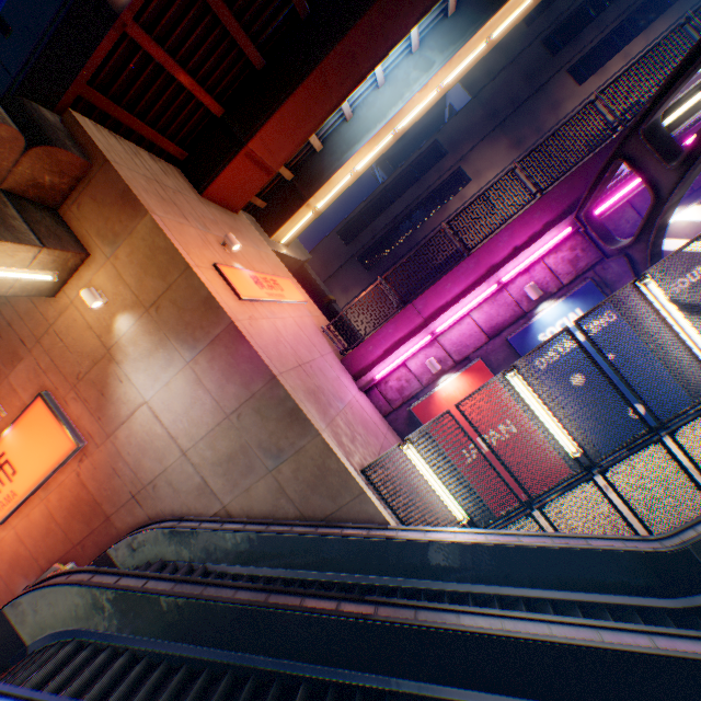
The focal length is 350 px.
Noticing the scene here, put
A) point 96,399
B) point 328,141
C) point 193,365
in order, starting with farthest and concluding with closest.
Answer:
point 328,141 → point 96,399 → point 193,365

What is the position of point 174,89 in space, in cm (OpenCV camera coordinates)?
(-471, -700, 939)

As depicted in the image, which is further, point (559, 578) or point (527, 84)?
point (527, 84)

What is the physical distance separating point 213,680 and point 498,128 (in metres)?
34.9

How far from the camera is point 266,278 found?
1068 centimetres

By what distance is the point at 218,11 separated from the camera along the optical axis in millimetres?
8320

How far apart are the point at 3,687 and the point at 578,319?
9.54 metres

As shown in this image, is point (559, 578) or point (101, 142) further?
point (101, 142)

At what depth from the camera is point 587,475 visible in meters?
6.41

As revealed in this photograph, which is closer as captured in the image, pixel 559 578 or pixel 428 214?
pixel 559 578

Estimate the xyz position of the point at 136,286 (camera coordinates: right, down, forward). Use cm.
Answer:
(-482, -144, 788)

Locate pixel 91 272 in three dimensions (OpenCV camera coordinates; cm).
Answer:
(-599, -181, 811)

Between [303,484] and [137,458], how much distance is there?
4.24m

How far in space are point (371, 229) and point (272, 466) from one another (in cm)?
2711

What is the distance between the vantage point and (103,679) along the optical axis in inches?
208

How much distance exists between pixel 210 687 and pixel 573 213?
12.5 metres

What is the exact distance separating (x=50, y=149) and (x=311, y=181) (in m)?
10.2

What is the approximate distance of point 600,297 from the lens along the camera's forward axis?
372 inches

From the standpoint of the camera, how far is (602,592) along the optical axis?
5.91 meters

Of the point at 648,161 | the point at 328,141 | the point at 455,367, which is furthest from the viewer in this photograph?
the point at 328,141

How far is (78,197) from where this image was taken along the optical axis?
7.96m

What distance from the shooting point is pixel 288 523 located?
7.48 meters

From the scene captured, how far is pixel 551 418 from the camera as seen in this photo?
6387mm
